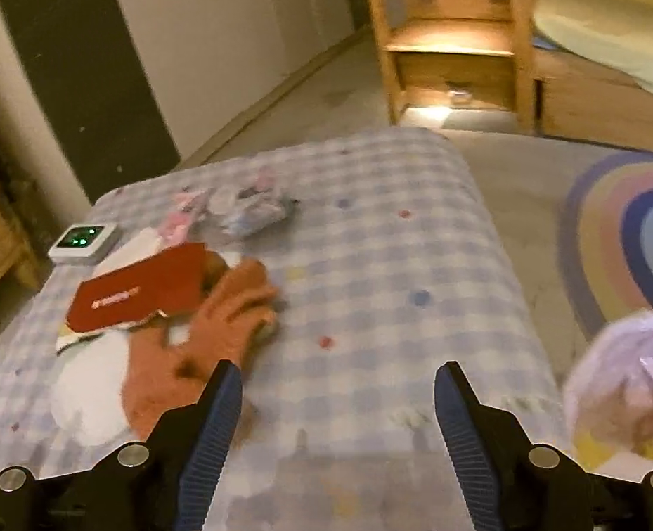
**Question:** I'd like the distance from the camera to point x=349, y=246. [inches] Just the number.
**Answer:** 13.6

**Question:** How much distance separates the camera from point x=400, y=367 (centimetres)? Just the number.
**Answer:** 25.2

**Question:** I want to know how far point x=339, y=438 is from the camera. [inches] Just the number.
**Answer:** 8.9

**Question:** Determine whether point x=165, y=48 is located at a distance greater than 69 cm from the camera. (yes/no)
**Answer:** Yes

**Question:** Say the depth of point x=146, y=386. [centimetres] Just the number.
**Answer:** 22.8

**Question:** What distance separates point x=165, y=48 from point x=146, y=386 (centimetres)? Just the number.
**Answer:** 133.7

